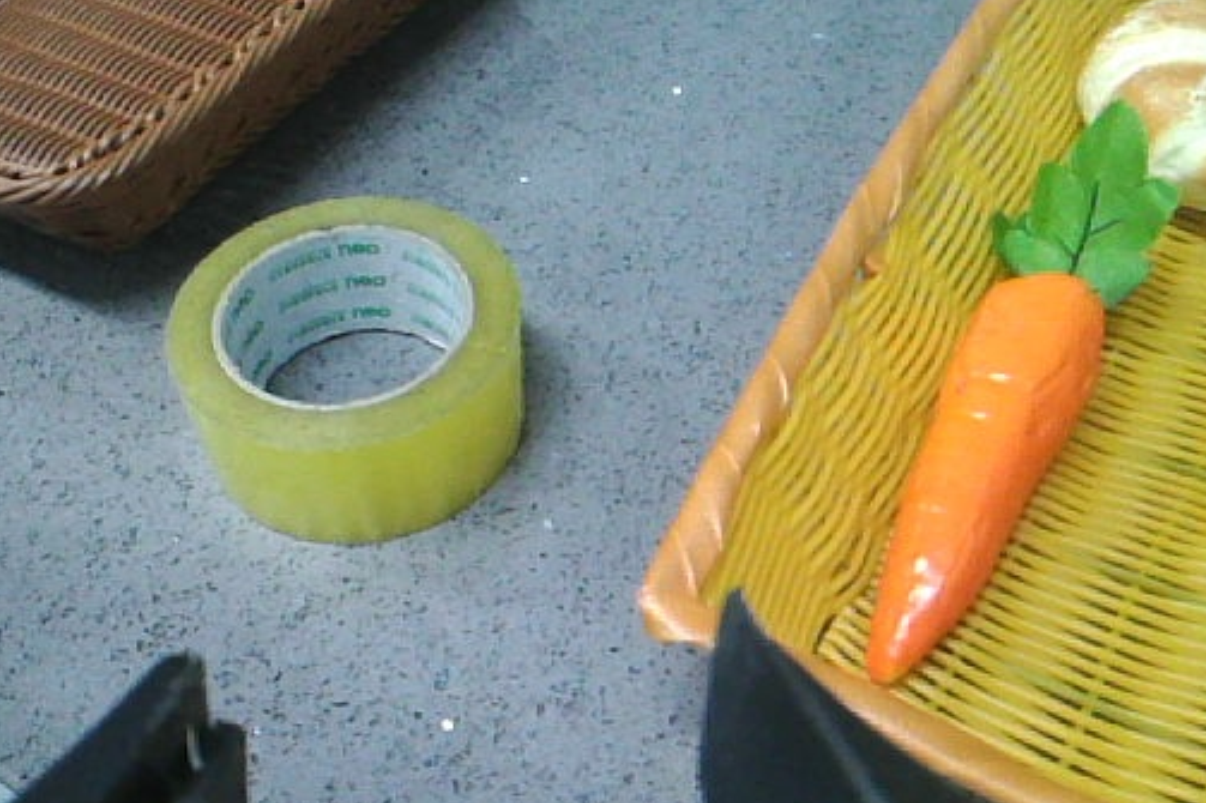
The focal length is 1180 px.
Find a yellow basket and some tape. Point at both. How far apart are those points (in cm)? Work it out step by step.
Yellow basket: pixel (1063, 705), depth ≈ 30.5 cm
Tape: pixel (387, 466), depth ≈ 34.3 cm
Difference across the image ≈ 18.5 cm
Depth difference = 34.3 - 30.5 = 3.8 cm
Straight-line distance = √(difference across the image² + depth difference²) = √(18.5² + 3.8²) = 18.9 cm
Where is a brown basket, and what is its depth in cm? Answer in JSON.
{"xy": [51, 39], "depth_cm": 55.3}
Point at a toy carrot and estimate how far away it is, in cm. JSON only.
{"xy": [1020, 377], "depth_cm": 33.4}
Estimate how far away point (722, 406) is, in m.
0.39
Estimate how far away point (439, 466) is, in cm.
35.2
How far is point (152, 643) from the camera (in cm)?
35.1
